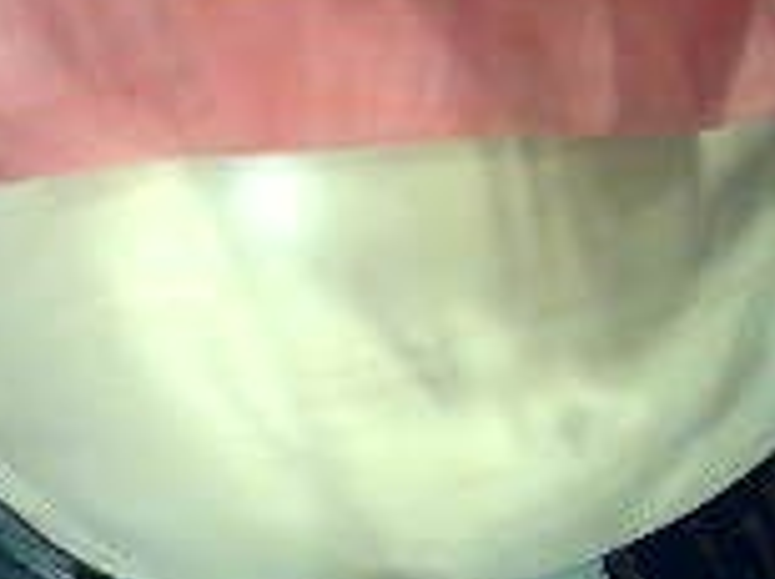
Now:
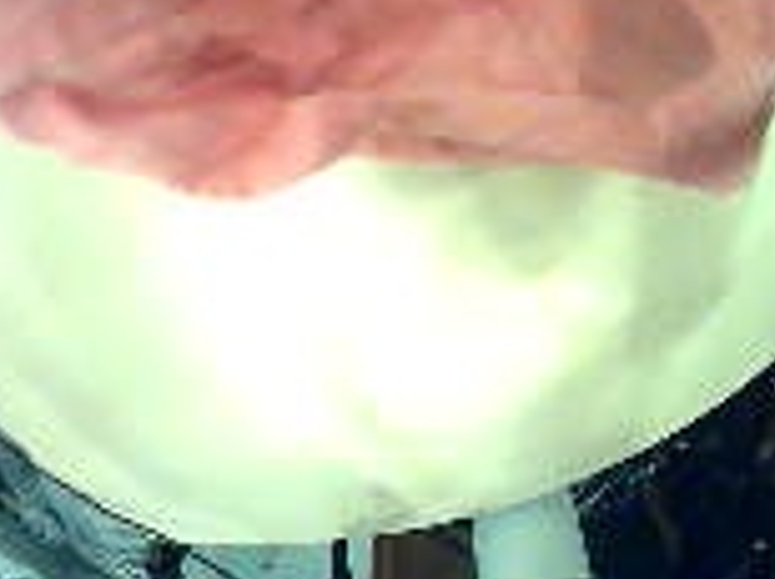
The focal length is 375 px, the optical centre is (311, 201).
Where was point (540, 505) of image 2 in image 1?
[575, 575]
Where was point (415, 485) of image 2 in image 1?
[461, 566]
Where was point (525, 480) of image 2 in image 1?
[579, 552]
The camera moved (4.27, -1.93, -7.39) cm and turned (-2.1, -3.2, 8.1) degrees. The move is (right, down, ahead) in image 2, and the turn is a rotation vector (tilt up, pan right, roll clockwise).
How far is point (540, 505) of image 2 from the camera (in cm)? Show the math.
Match in image 1: (575, 575)
Lens distortion: too large to triangulate
Depth ≈ 22.2 cm
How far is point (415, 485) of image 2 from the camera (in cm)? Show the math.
Match in image 1: (461, 566)
Lens distortion: too large to triangulate
Depth ≈ 21.5 cm
